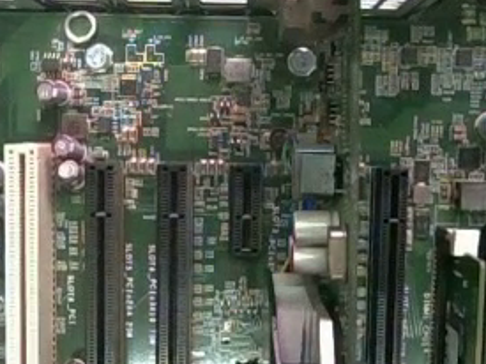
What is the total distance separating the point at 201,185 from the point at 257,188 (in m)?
0.02

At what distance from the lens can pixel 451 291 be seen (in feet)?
0.63

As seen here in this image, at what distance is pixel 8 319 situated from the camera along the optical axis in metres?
0.20

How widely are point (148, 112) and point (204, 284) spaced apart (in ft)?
0.17

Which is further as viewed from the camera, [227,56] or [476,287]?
[227,56]

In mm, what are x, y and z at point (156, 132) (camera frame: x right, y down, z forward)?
(-25, -15, 203)

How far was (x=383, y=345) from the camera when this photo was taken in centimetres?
20.3

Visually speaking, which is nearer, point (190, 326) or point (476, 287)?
point (476, 287)

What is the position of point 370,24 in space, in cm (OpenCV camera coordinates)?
(3.7, -4.6, 19.9)

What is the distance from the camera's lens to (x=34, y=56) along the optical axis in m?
0.20

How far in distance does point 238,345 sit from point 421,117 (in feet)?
0.28

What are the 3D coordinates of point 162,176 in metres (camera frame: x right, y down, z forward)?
(-0.023, -0.002, 0.202)

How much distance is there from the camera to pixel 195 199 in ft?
0.67

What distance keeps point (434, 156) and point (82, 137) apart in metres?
0.10

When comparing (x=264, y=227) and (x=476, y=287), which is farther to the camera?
(x=264, y=227)

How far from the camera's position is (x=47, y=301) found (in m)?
0.20

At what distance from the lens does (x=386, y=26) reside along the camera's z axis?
0.20 meters

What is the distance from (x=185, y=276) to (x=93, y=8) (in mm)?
82

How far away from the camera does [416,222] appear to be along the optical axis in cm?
20.2

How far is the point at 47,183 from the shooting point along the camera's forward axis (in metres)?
0.20

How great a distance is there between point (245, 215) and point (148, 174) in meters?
0.03
